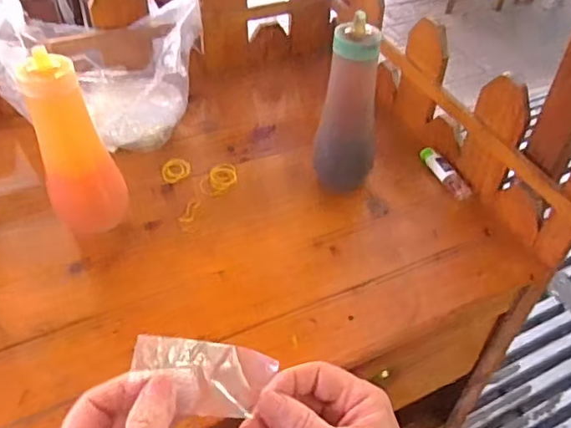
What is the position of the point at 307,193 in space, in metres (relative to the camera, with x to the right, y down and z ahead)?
(0.025, -0.023, 0.602)

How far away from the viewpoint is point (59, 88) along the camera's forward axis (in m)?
0.45

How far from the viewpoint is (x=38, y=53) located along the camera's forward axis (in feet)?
1.43

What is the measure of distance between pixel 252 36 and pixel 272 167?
0.22 metres

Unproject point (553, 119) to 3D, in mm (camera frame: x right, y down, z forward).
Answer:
(242, -86, 475)

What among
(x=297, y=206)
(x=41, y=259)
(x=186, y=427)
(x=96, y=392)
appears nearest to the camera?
(x=96, y=392)

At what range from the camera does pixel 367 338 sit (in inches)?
18.60

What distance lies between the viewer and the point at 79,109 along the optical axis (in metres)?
0.47

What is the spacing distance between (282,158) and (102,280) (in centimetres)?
24.7

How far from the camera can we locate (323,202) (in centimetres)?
59.1

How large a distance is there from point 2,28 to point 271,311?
0.36m

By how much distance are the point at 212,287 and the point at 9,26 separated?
305mm

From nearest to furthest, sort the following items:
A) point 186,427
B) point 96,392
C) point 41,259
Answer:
point 96,392 < point 186,427 < point 41,259

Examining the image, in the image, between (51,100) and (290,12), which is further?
(290,12)

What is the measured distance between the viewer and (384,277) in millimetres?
521

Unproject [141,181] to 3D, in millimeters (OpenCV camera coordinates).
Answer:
(-155, -35, 596)

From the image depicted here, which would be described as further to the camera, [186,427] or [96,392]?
[186,427]

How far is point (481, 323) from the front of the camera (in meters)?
0.54

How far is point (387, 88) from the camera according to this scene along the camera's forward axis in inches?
27.10

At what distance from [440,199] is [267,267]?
0.21 m

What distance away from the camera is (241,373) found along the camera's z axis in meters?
0.36

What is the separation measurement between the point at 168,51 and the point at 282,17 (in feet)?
0.66

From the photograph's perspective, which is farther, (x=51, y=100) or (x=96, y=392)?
(x=51, y=100)
